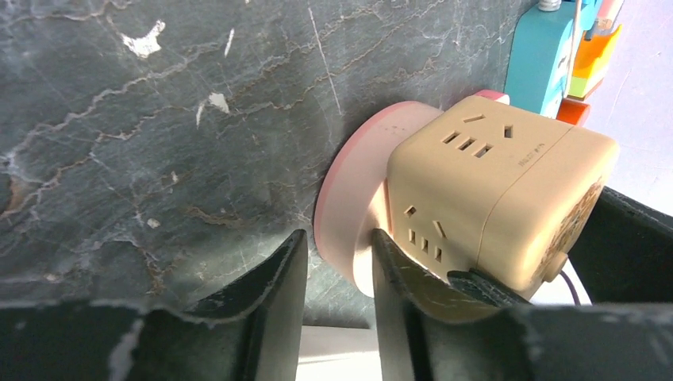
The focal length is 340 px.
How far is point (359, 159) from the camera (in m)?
0.146
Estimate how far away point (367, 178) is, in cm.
13.9
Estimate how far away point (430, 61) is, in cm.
17.7
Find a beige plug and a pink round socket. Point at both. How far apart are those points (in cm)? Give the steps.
Beige plug: pixel (498, 172), depth ~ 10.7 cm
Pink round socket: pixel (351, 206), depth ~ 14.0 cm
Difference in the image plane ~ 4.7 cm
Depth difference = 14.0 - 10.7 = 3.3 cm
Distance = sqrt(difference in the image plane**2 + depth difference**2) = sqrt(4.7**2 + 3.3**2) = 5.7 cm
